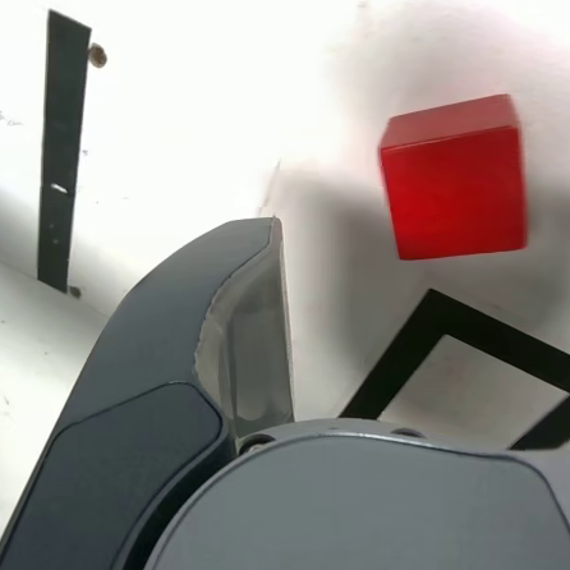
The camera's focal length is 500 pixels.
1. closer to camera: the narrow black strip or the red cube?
The red cube, it seems.
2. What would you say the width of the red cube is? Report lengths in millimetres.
About 39 mm.
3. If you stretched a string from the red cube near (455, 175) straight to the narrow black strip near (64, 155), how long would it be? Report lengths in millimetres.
Around 180 mm.
